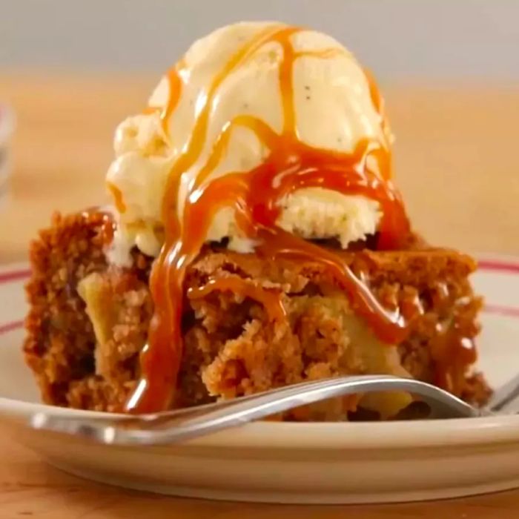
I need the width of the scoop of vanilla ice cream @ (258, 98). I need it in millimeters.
About 61 mm.
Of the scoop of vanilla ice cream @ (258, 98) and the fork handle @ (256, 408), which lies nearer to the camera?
The fork handle is closest.
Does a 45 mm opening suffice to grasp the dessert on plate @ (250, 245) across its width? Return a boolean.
False
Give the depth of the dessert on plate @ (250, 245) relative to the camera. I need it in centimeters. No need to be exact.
That's 38 cm.
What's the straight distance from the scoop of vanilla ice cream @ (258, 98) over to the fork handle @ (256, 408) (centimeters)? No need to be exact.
Looks like 8 cm.
